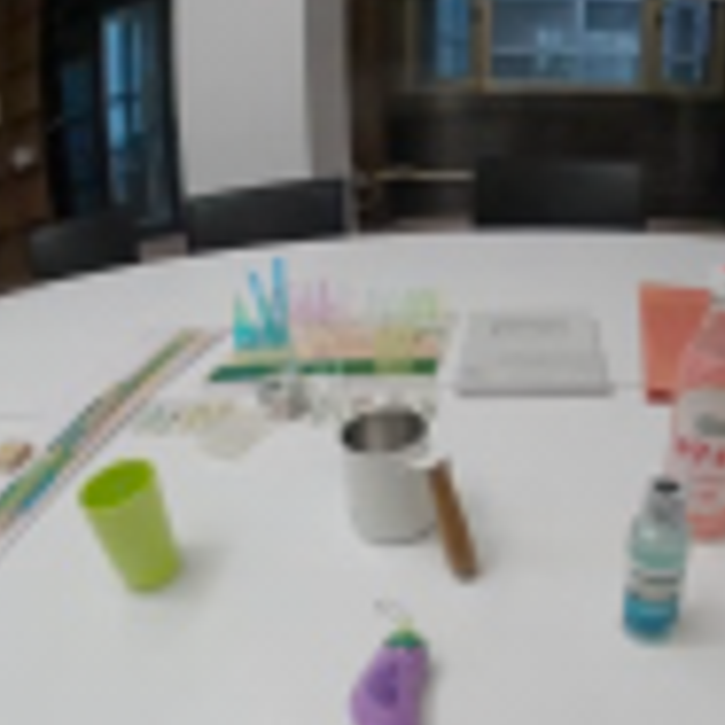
Operator: Estimate depth: the green cup seen at (136, 518). Round it.
Robot: roughly 20 inches
Operator: Need depth of the metal cup seen at (385, 471) from the camera. Round it.
Robot: roughly 20 inches
Operator: The surface at (393, 27) or the purple toy seen at (385, 689): which one is nearer the camera?
Robot: the purple toy seen at (385, 689)
Operator: How far is the green cup seen at (136, 518) away from the small blue bottle seen at (650, 557)? Round it.
Robot: roughly 15 inches
Operator: Is the distance from the camera to the surface at (565, 541) greater than the distance to the small blue bottle seen at (650, 557)? Reply YES or NO.
Robot: YES
Operator: Along the viewing direction, how far away is the surface at (339, 74)? Round it.
Robot: roughly 122 inches
